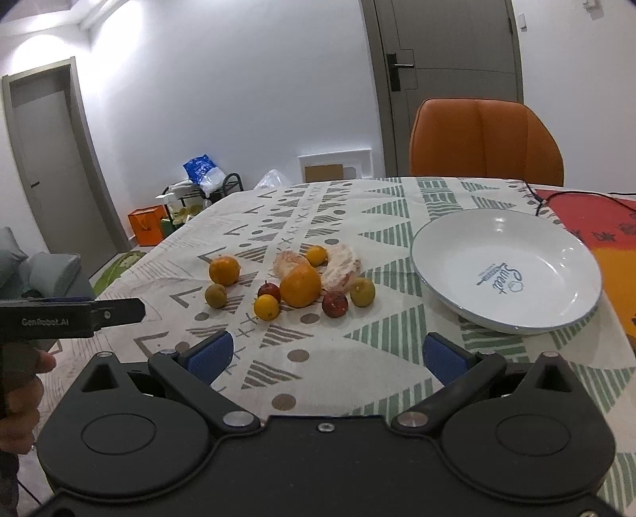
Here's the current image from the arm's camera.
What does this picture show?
A black gripper faces a table with a patterned cloth, where a group of small round fruits sits beside a white dish, with a chair and grey doors behind.
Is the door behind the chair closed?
Yes, the door behind the chair is closed.
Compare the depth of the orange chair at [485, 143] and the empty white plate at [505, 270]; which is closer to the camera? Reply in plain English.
I'd say the empty white plate.
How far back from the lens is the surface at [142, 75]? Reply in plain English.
It's roughly 5.4ft from the lens.
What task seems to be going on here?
It looks like fruit is about to be picked up and moved onto the plate.
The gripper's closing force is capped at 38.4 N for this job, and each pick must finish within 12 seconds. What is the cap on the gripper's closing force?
The closing force is capped at 38.4 N.
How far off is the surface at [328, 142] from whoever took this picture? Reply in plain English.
5.7ft or so.
